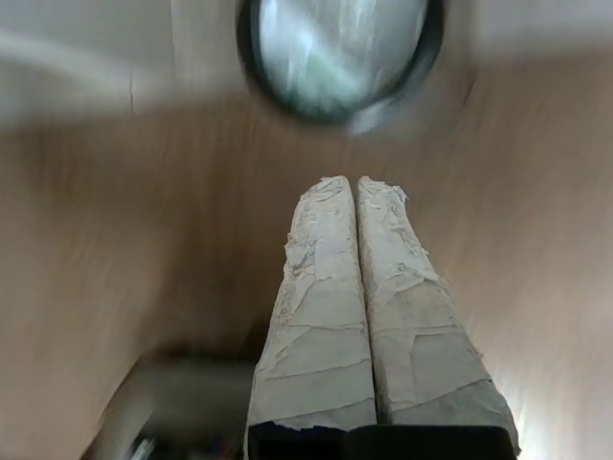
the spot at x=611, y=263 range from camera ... 26.7 in
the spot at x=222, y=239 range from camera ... 35.6 in
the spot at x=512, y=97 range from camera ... 27.5 in
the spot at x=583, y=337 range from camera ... 27.7 in
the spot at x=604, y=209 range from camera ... 26.5 in
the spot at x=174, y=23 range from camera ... 34.2 in
